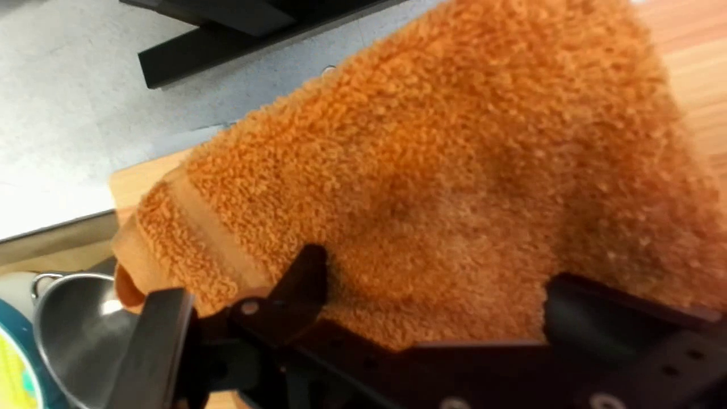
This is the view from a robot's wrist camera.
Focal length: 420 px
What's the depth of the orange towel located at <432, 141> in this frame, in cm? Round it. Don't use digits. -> twelve centimetres
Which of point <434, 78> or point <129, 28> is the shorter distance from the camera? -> point <434, 78>
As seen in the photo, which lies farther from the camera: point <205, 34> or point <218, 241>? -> point <205, 34>
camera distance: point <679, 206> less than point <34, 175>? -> yes
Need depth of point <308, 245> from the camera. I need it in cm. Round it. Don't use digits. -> fourteen centimetres
